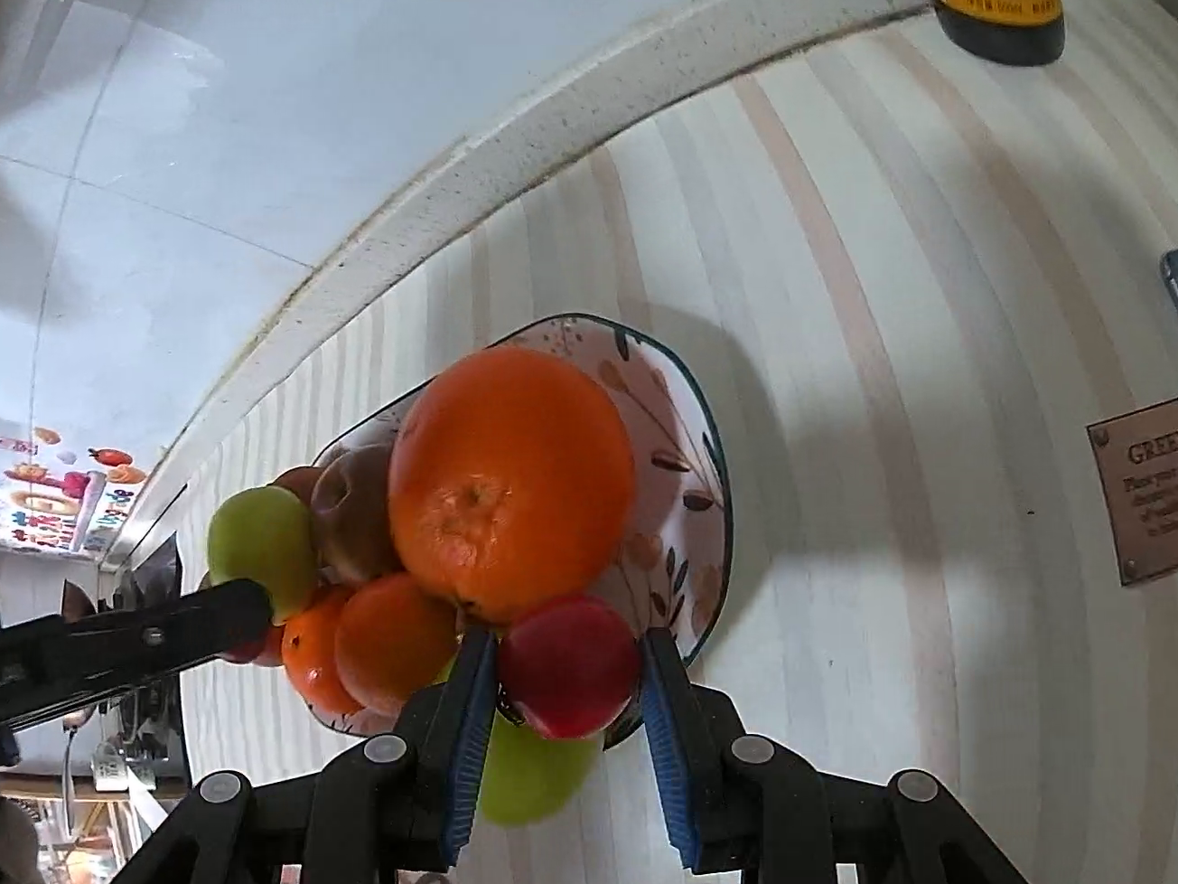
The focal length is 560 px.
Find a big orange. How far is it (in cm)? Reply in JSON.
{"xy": [512, 467], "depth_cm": 14.1}
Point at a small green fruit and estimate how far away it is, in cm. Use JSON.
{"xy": [261, 536], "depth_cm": 20.8}
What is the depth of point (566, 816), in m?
0.20
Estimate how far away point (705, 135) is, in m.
0.21
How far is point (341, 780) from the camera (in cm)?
7.0
